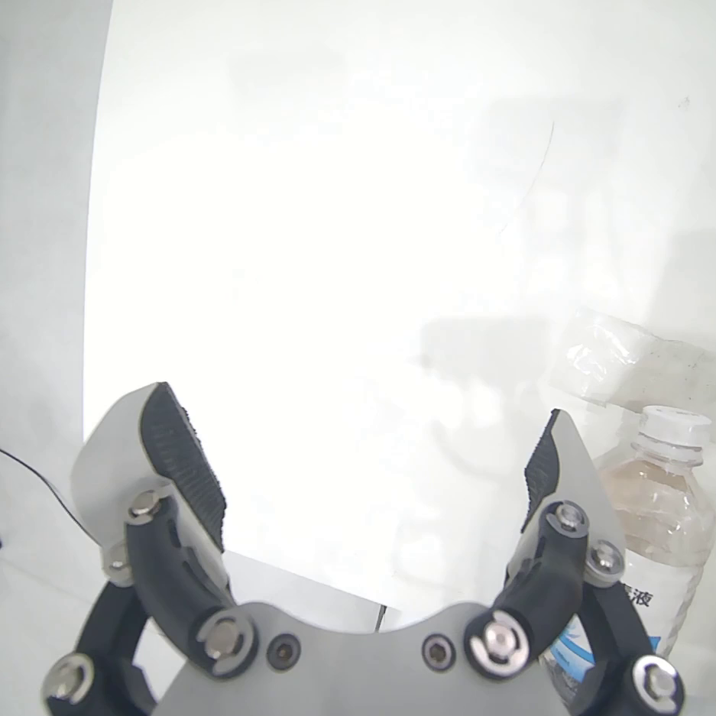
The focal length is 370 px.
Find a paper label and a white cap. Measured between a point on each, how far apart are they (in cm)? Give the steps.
Paper label: pixel (656, 588), depth ≈ 16.2 cm
White cap: pixel (682, 429), depth ≈ 16.3 cm
Difference in the image plane ≈ 7.6 cm
Depth difference = 16.3 - 16.2 = 0.1 cm
Straight-line distance = sqrt(difference in the image plane^2 + depth difference^2) = sqrt(7.6^2 + 0.1^2) = 7.6 cm
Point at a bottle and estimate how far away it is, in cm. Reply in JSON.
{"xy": [669, 521], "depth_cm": 16.3}
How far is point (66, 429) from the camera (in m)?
1.074
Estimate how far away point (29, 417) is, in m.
1.094
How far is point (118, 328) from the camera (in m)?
0.261
